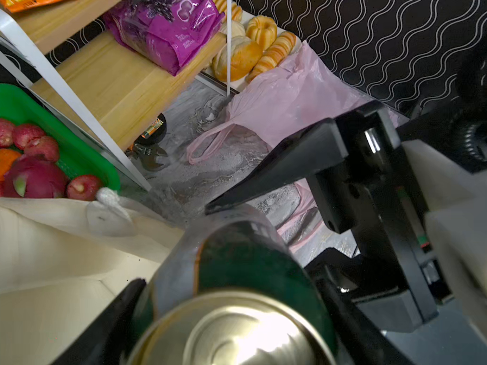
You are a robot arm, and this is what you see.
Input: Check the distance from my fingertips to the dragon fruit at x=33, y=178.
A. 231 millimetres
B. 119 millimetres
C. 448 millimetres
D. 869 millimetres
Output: C. 448 millimetres
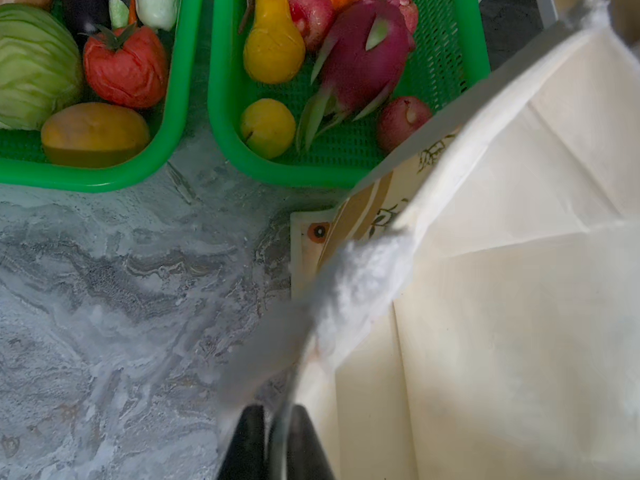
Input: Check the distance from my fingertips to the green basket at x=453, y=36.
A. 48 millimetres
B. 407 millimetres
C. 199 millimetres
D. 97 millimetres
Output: B. 407 millimetres
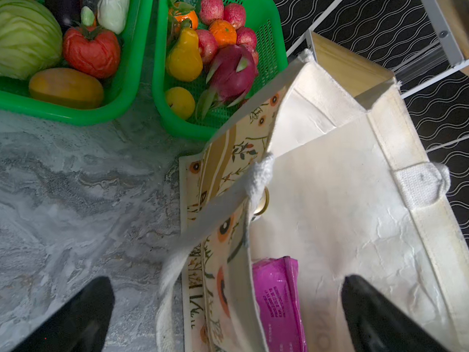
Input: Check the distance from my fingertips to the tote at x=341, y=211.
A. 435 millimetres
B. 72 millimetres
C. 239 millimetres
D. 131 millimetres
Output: C. 239 millimetres
